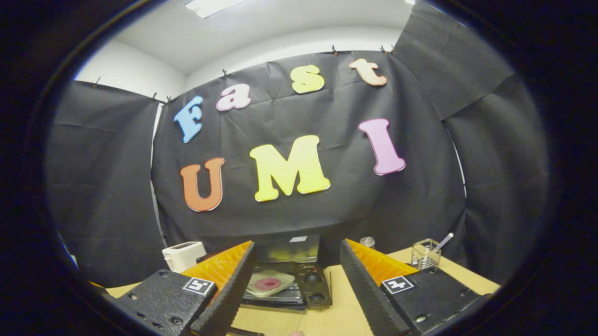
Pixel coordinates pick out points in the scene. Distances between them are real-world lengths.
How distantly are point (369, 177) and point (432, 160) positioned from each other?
405mm

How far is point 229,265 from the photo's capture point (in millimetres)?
97

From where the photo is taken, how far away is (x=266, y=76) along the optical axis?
97.9 centimetres

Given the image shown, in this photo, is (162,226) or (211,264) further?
(162,226)

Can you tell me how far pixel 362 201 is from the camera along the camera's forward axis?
722 millimetres

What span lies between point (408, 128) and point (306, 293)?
951 millimetres

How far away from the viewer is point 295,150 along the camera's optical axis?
0.837m

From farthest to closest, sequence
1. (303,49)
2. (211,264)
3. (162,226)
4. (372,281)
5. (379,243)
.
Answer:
(303,49) → (162,226) → (379,243) → (211,264) → (372,281)

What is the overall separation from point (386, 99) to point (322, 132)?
18.02 inches

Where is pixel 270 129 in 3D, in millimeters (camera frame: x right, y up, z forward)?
(-150, 234, 880)

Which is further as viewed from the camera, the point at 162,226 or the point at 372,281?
the point at 162,226

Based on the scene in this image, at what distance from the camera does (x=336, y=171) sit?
78.3 cm

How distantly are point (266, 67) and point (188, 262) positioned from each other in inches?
55.11

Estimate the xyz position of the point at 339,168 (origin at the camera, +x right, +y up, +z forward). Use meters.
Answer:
(0.188, 0.001, 0.784)

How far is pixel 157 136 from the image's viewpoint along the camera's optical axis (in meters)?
0.934

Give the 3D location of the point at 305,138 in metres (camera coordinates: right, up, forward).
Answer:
(0.035, 0.169, 0.845)

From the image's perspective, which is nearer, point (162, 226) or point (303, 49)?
point (162, 226)

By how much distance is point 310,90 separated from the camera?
2.983 feet

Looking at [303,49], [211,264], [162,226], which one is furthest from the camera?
[303,49]

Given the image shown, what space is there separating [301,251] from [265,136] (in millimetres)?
674

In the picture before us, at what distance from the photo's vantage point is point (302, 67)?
960 millimetres

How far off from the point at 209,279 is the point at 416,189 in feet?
2.958

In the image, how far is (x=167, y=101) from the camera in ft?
3.519
